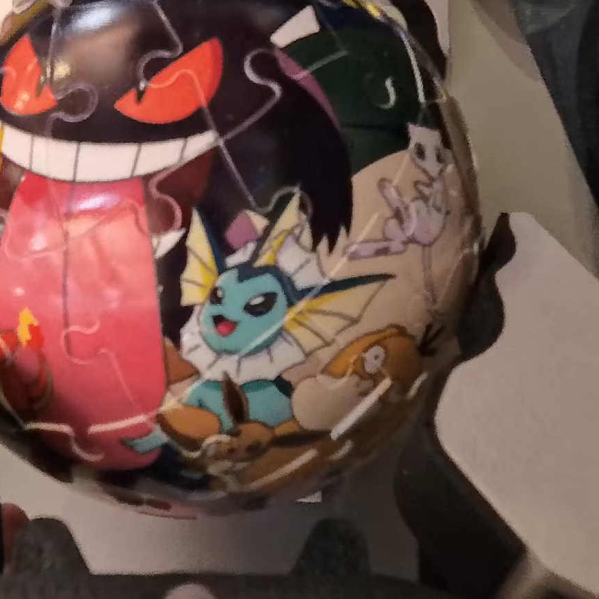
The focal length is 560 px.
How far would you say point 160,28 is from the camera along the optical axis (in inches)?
3.08

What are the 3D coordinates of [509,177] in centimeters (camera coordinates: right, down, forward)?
(8.0, -5.1, 23.7)

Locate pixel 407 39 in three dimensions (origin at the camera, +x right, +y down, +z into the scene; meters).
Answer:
(0.019, -0.047, 0.100)

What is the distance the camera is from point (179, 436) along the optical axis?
0.288ft

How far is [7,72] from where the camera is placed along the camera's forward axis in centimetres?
8.0

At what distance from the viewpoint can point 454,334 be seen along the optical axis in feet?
0.368

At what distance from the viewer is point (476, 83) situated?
0.812ft

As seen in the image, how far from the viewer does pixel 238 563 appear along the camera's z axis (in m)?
0.198

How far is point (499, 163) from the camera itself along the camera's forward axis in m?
0.239

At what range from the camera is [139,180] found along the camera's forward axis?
76 mm

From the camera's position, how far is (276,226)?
8.0cm

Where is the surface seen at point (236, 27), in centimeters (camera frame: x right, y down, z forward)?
(-1.0, -4.2, 8.0)
